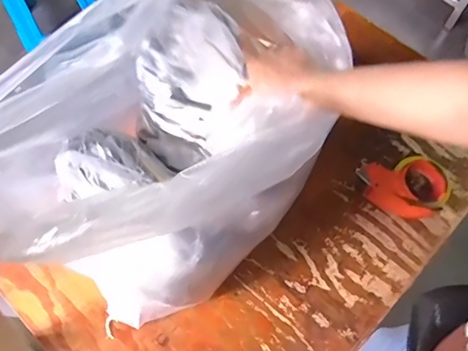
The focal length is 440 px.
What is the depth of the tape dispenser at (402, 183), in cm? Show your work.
Endpoints: (363, 191), (450, 191)
Real size: about 15.7 cm
Apparent size = 450 - 363 = 87 px
Depth = focal length * real size / apparent size = 440 * 15.7 / 87 = 79.4 cm
